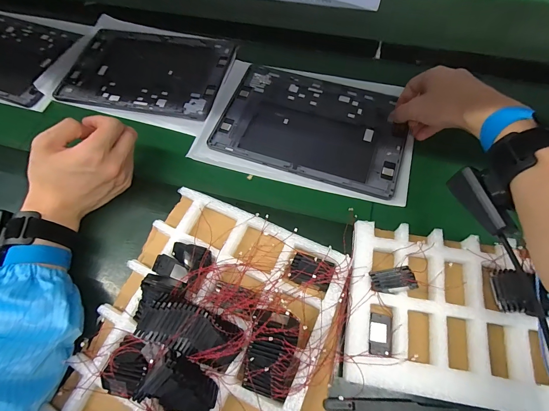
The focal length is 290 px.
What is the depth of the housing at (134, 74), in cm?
48.6
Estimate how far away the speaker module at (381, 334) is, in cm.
28.6
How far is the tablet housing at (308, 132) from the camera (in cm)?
41.7
